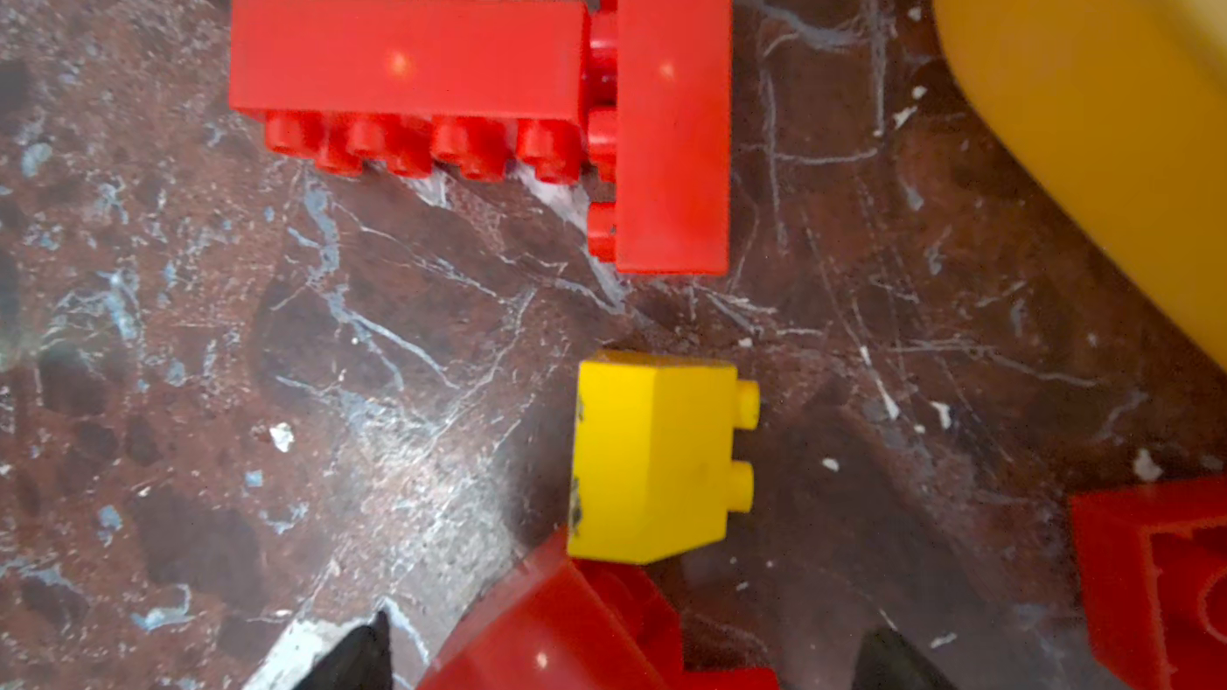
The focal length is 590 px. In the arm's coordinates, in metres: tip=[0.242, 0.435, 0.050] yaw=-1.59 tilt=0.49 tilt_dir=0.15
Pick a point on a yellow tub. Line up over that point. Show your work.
Yellow tub: pixel (1158, 96)
Spot straight below the gripper: (611, 630)
Gap right in the image ≈ 0.073 m
Gap up in the image ≈ 0.076 m
Image right, in the arm's axes = (cos(yaw), sin(yaw)) = (cos(-1.59), sin(-1.59)) = (-0.019, -1.000)
Image up, in the arm's axes = (-sin(yaw), cos(yaw)) = (1.000, -0.019)
Move = gap right × image right + gap up × image up = 0.073 × (-0.019, -1.000) + 0.076 × (1.000, -0.019) = (0.075, -0.074) m
Target = tip + move = (0.242, 0.435) + (0.075, -0.074) = (0.317, 0.361) m
Length of the move = √(0.075² + (-0.074)²) = 0.105 m
Lined up before the move (within 0.02 m)? 0.105 ≥ 0.02, so no
